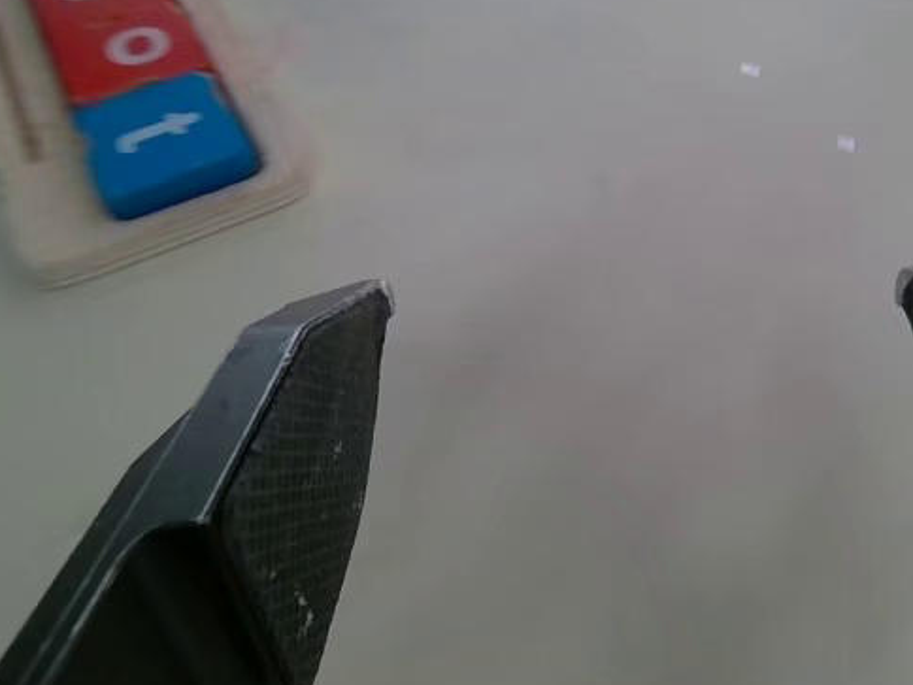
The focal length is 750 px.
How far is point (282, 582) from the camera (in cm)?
6.5
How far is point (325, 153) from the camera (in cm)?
17.6
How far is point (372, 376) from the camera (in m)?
0.094
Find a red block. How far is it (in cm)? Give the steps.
Location: (104, 57)
Endpoints: (57, 67), (192, 28)
Size in pixels = √((192 - 57)² + (67 - 28)²) = 141 px
Actual size ≈ 3.2 cm
Distance = focal length × actual size / size in pixels = 750 × 3.2 / 141 = 17.0 cm
